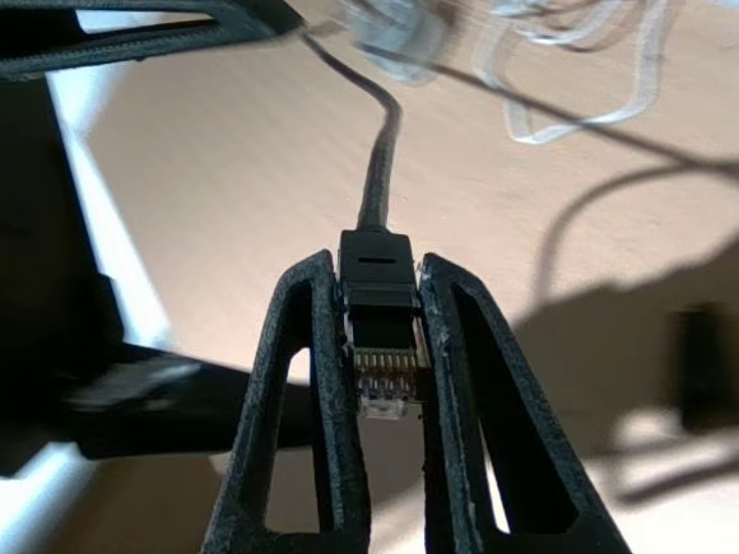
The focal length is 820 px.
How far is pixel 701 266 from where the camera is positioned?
1.301 feet

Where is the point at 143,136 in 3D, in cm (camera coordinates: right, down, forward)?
(-26.1, -16.0, 92.9)

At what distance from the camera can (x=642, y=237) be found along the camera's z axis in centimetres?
42.4

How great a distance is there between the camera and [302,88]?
0.713 metres

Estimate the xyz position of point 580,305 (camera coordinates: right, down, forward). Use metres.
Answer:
(0.107, 0.015, 0.434)

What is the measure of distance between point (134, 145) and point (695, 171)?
684mm

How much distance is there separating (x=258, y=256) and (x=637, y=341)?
0.348 m

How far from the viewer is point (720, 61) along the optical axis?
1.405ft

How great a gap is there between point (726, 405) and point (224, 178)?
1.667 ft

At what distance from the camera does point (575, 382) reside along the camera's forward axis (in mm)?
420

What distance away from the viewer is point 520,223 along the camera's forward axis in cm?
48.4

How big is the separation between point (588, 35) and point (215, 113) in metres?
0.426

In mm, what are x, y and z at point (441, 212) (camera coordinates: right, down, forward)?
(44, -41, 533)

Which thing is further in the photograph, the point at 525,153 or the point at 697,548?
the point at 525,153

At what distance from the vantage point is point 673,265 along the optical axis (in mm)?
406

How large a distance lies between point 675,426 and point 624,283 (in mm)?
79

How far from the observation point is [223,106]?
811 millimetres

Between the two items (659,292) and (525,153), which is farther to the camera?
(525,153)

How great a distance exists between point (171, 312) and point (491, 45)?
1.214ft

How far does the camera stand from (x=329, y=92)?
68.0 centimetres

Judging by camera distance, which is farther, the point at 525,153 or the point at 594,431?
the point at 525,153
